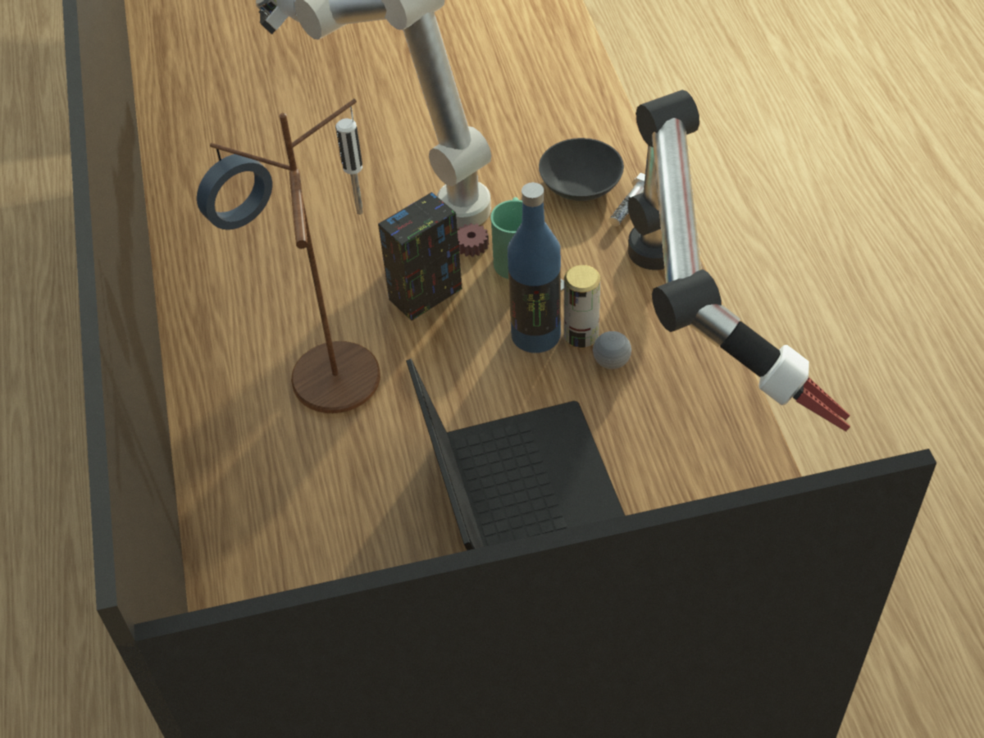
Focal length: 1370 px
### Distance, the gear seen at x=472, y=239 to the screwdriver seen at x=350, y=156 in cm?
Approx. 46 cm

### Distance, the ball seen at x=612, y=350 to the spot at x=406, y=276 in cm?
Approx. 33 cm

### Distance, the spot at x=895, y=343 to the spot at x=343, y=731 in cm?
Approx. 181 cm

### Distance, the spot at x=539, y=350 to the spot at x=306, y=613 in cm?
Approx. 75 cm

### Distance, the spot at x=346, y=672 to the spot at x=904, y=594 in cm?
Approx. 145 cm

### Please identify which of the gear seen at x=472, y=239 and the screwdriver seen at x=350, y=156 is nearest the camera.
The screwdriver

